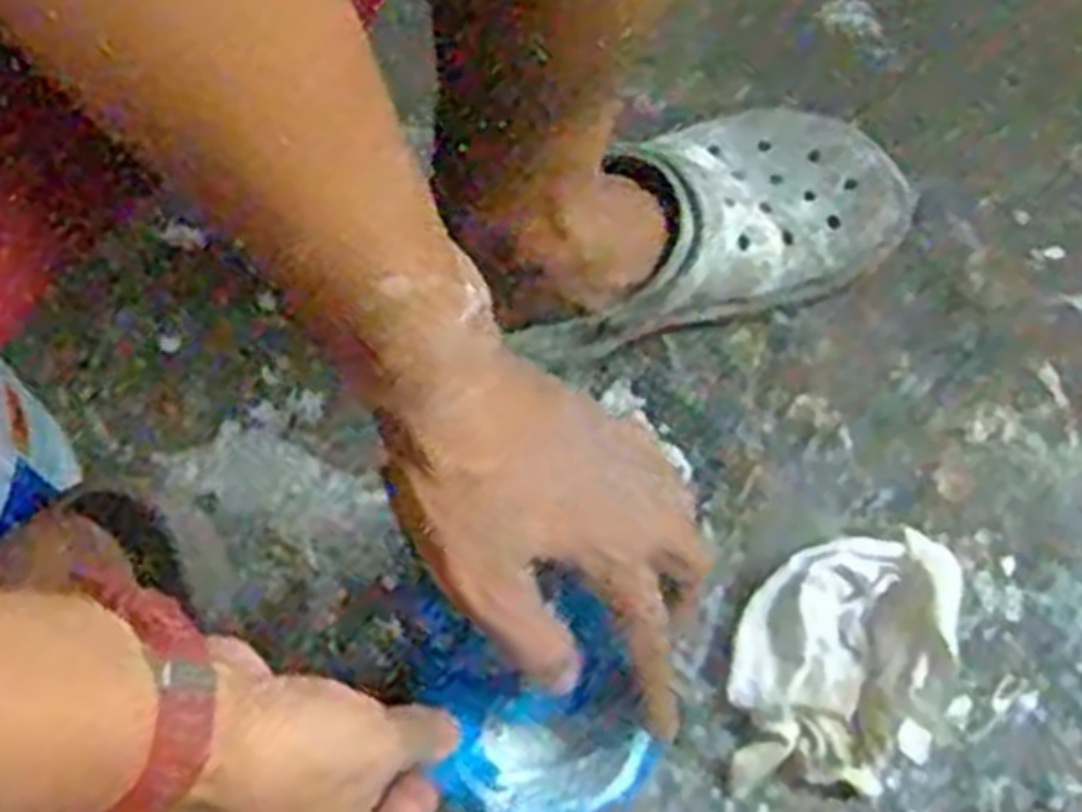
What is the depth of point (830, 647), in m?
0.660
